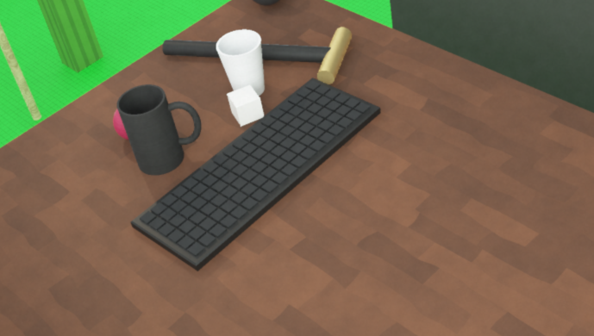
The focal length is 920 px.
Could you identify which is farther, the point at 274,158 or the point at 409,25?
the point at 409,25

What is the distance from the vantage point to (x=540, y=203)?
1.137 metres

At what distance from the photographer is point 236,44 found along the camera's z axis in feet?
4.499

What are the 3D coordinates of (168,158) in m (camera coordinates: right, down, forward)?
(-0.177, -0.014, 1.272)

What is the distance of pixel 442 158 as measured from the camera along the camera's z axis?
48.09 inches

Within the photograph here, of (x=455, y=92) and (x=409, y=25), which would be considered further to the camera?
(x=409, y=25)

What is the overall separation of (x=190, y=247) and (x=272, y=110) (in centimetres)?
27.3

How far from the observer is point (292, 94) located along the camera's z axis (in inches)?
53.13

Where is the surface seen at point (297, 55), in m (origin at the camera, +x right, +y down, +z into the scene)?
(0.000, -0.172, 1.411)

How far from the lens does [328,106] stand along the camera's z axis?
1312 millimetres

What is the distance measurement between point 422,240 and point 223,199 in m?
0.266

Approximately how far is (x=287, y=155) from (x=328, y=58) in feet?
0.678

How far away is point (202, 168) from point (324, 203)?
0.602ft

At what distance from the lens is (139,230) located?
1.203m

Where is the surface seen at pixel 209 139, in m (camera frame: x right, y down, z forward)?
(-0.125, -0.041, 1.326)

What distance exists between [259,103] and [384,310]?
40.1cm

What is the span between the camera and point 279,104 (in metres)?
1.336

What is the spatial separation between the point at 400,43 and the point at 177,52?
13.99 inches

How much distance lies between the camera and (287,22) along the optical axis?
4.965ft

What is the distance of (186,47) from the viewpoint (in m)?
1.467
